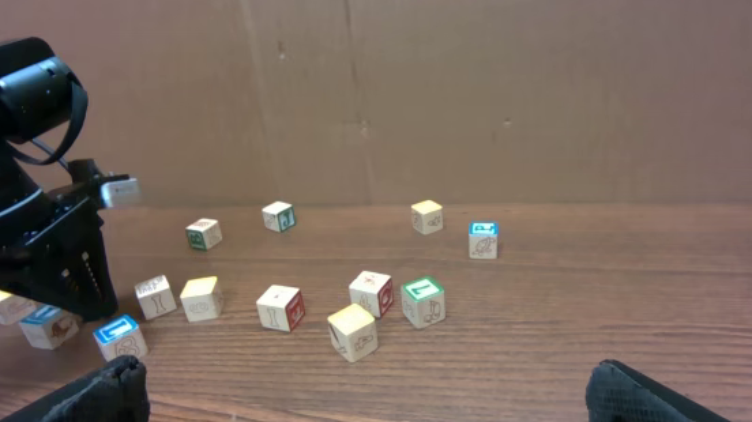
Distance from the jaw tips to the wooden cube at <349, 323> along the approach axis?
(1) 151 mm
(2) 221 mm
(3) 474 mm
(4) 324 mm
2
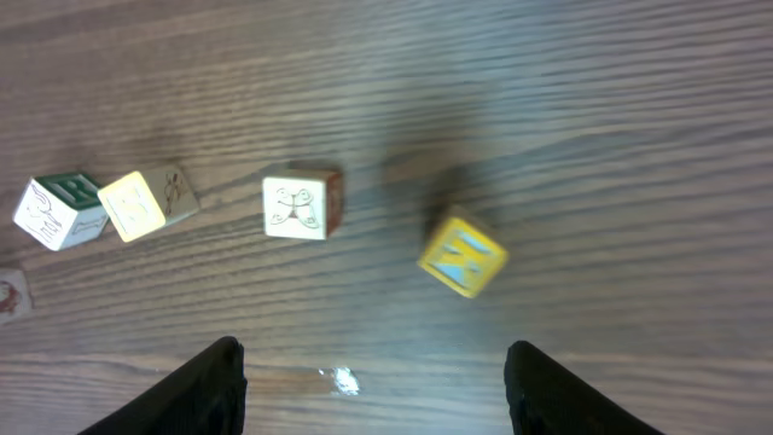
Distance from the jaw tips to the green-faced cube at <60, 215> along the approach axis?
(1) 118 mm
(2) 176 mm
1
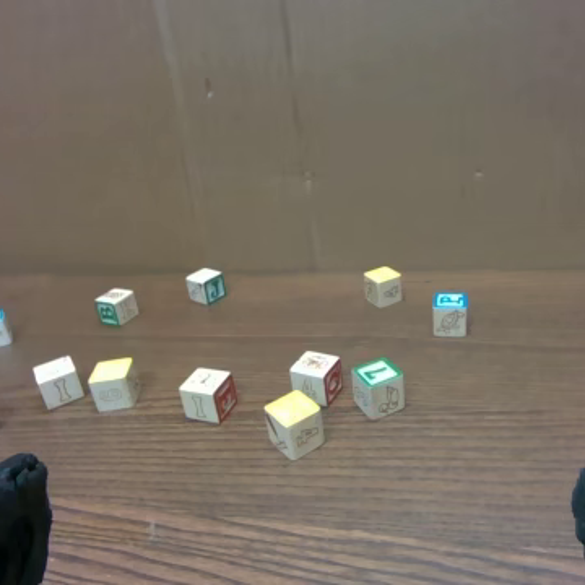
Distance from the jaw tips to the wooden cube at <290, 413> along the approach axis?
(1) 222 mm
(2) 361 mm
1
